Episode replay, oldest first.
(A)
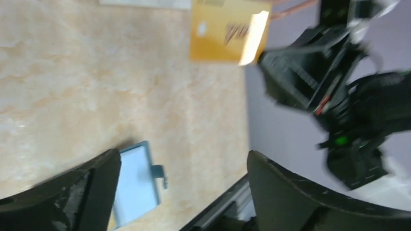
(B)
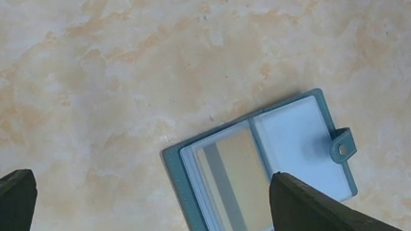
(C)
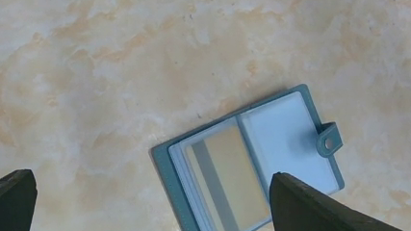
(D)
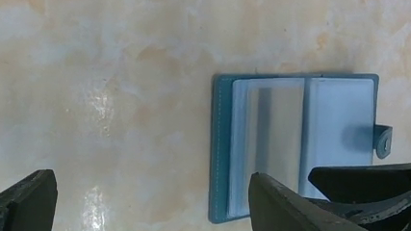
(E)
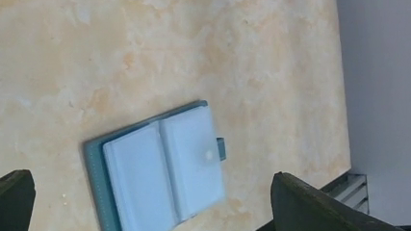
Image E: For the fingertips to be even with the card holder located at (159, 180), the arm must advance 11.7 centimetres.
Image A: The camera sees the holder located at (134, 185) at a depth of 34.3 centimetres.
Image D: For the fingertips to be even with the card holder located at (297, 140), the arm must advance 11.7 centimetres.
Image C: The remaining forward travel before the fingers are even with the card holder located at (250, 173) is 12.3 centimetres.
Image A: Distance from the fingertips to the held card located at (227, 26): 11.8 centimetres.
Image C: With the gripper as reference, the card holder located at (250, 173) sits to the right.
